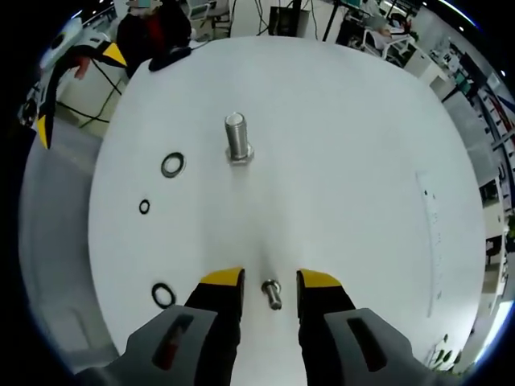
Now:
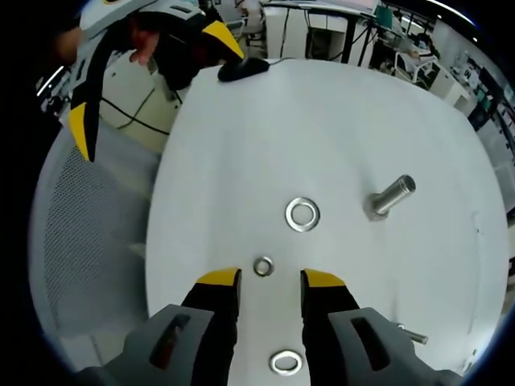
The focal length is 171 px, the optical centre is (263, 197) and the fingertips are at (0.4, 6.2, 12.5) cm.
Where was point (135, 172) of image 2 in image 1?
[84, 156]
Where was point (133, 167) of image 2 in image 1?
[83, 153]
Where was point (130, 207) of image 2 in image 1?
[80, 182]
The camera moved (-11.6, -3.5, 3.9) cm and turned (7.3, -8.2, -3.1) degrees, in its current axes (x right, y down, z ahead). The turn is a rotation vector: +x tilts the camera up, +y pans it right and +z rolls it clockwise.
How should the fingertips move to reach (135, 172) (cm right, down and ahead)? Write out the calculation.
In image 1: (84, 156)
Lens distortion: too large to triangulate
Depth by eye ≈ 18.4 cm
Right of the camera ≈ -17.4 cm
Down from the camera ≈ -3.3 cm
Offset = (right, down, depth) - fingertips = (-17.4, -3.3, 18.4) - (0.4, 6.2, 12.5) = (-17.8, -9.5, 5.9) cm
Would the fingertips close on that exact spot? no
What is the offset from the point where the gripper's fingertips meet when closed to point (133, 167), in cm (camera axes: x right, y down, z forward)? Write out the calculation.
In image 1: (83, 153)
Lens distortion: too large to triangulate
Depth by eye ≈ 18.2 cm
Right of the camera ≈ -17.7 cm
Down from the camera ≈ -4.0 cm
Offset = (right, down, depth) - fingertips = (-17.7, -4.0, 18.2) - (0.4, 6.2, 12.5) = (-18.1, -10.2, 5.7) cm
Would the fingertips close on that exact spot? no
